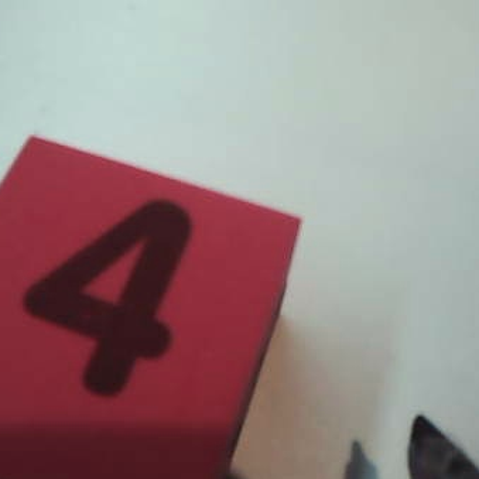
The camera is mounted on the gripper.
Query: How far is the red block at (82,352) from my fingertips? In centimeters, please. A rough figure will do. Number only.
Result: 2
